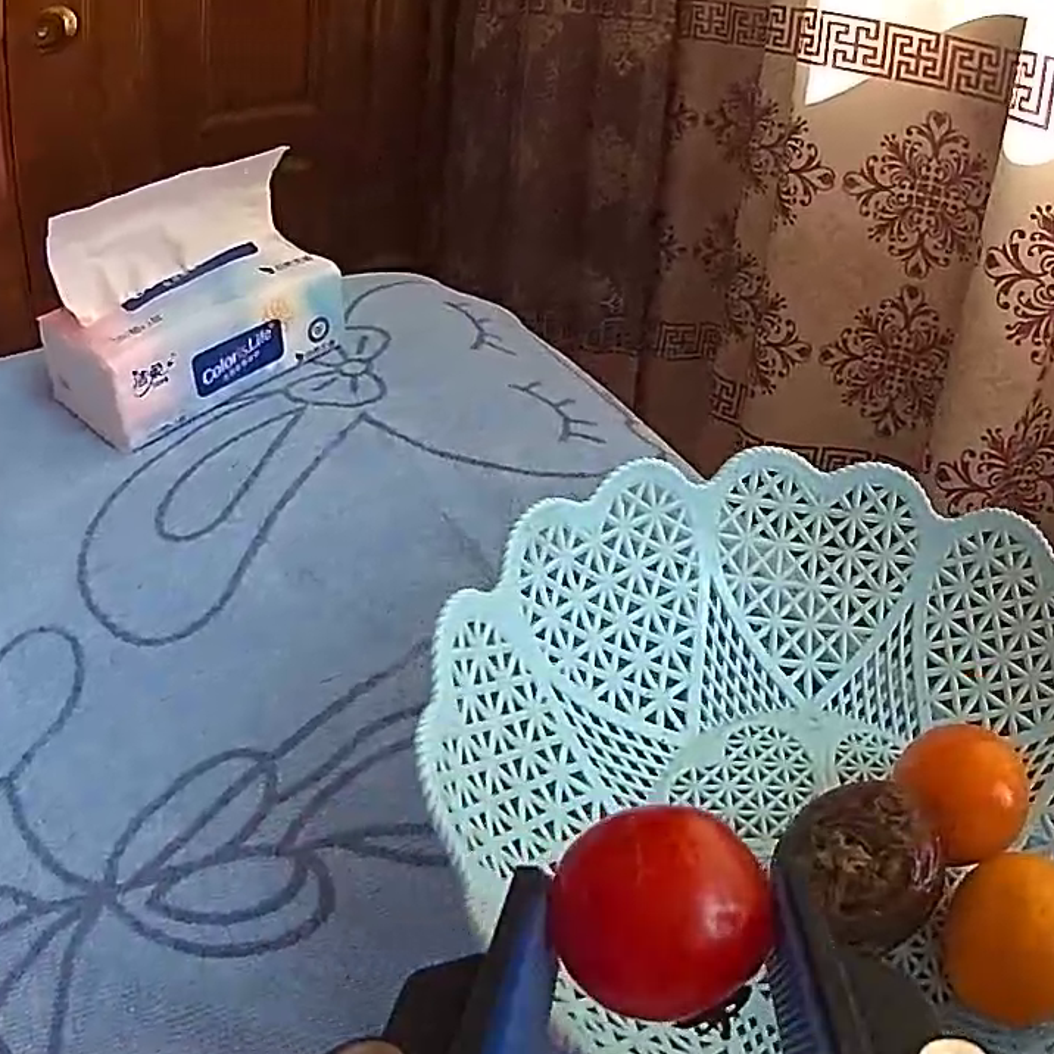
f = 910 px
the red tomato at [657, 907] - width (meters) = 0.028
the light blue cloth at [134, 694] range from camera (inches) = 9.5
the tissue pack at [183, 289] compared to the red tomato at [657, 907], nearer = red tomato
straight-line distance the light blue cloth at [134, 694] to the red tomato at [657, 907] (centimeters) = 20.8
